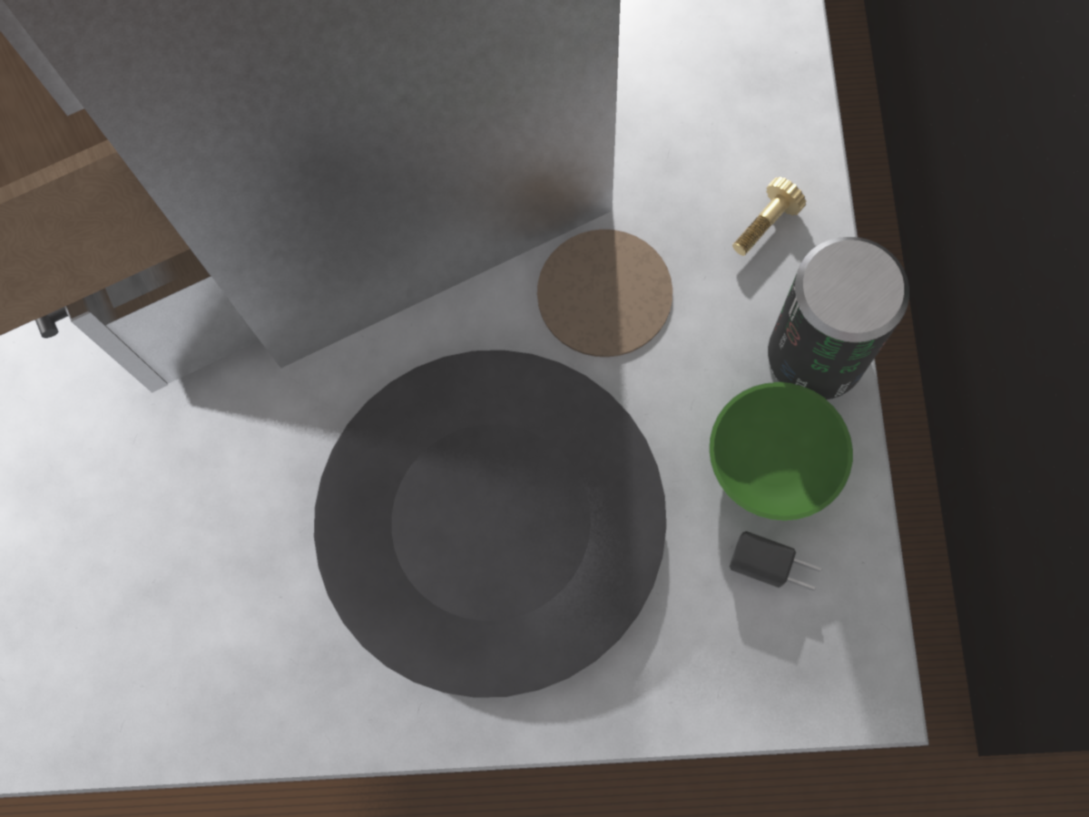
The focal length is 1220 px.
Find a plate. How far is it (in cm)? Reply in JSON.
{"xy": [490, 524], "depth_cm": 79.1}
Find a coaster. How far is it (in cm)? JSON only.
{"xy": [604, 292], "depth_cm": 83.5}
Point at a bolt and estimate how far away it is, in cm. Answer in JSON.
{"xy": [779, 204], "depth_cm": 83.2}
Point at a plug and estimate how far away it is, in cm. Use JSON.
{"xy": [766, 560], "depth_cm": 75.8}
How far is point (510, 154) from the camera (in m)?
0.71
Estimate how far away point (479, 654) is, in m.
0.76
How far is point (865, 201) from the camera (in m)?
1.73
